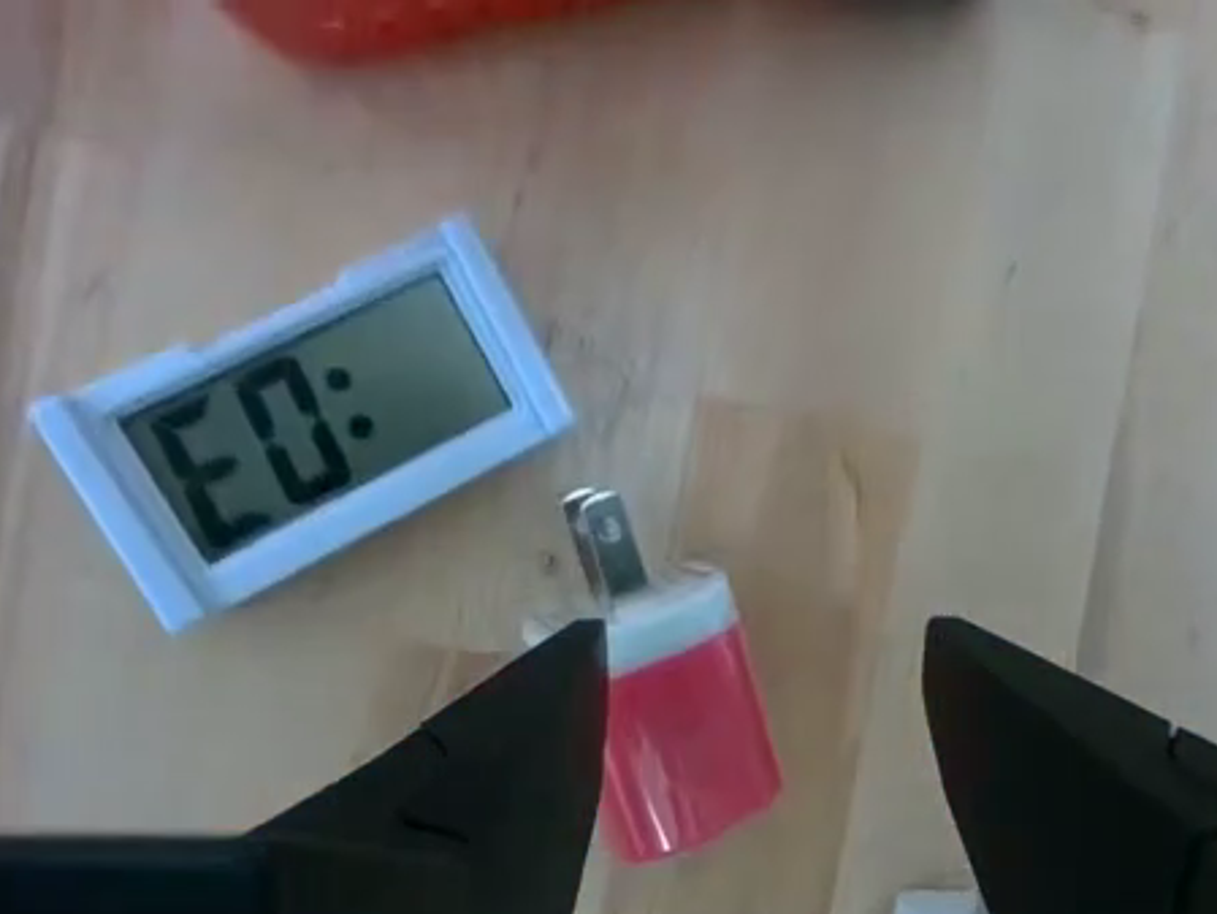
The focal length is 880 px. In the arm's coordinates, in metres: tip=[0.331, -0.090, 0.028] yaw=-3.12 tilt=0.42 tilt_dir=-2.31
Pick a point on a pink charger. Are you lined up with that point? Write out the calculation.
Pink charger: pixel (684, 733)
Spot straight below the gripper: (737, 628)
Offset right in the picture ≈ -0.008 m
Offset up in the picture ≈ -0.014 m
Picture right, in the arm's axes = (cos(yaw), sin(yaw)) = (cos(-3.12), sin(-3.12)) = (-1.000, -0.022)
Picture up, in the arm's axes = (-sin(yaw), cos(yaw)) = (0.022, -1.000)
Move = offset right · picture right + offset up · picture up = -0.008 · (-1.000, -0.022) + (-0.014) · (0.022, -1.000) = (0.008, 0.014) m
New position = tip + move = (0.331, -0.090) + (0.008, 0.014) = (0.339, -0.076) m
Length of the move = √(0.008² + 0.014²) = 0.016 m
Lined up (within 0.02 m)? 0.016 < 0.02, so yes
